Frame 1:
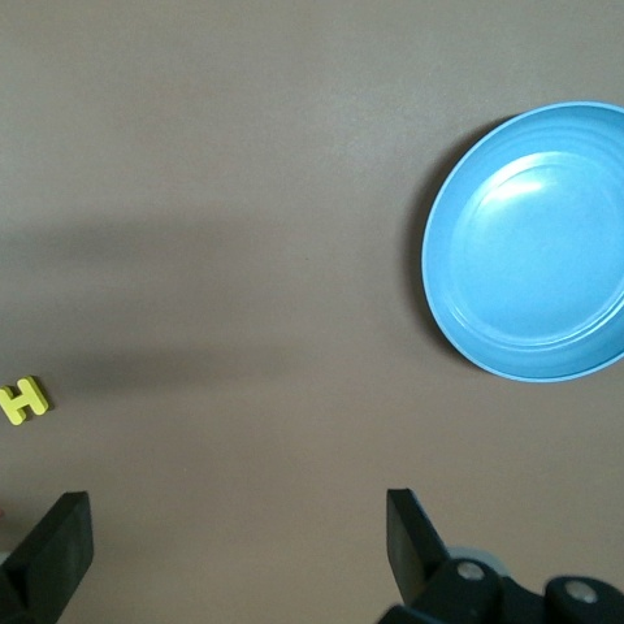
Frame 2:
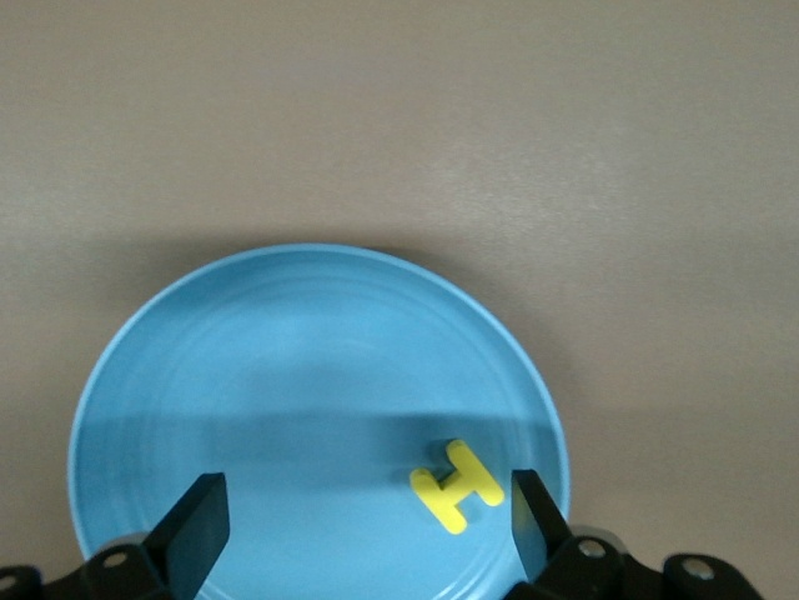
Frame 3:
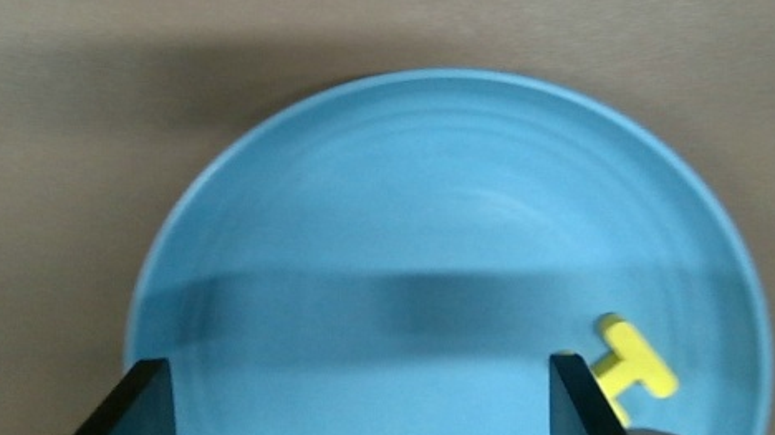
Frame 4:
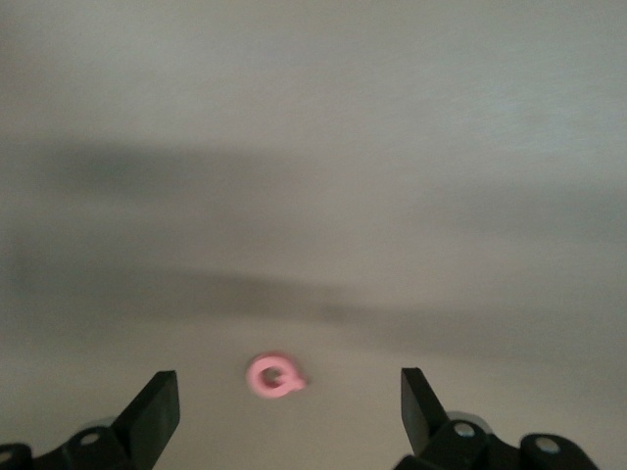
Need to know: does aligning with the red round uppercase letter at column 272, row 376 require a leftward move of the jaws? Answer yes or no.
Yes
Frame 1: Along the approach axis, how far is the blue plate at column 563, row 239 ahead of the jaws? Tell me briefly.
Around 21.8 cm forward.
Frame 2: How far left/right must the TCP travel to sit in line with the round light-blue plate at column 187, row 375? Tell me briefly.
Estimate: 7.9 cm left.
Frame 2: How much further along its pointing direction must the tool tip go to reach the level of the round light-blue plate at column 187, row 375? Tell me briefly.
About 4.3 cm.
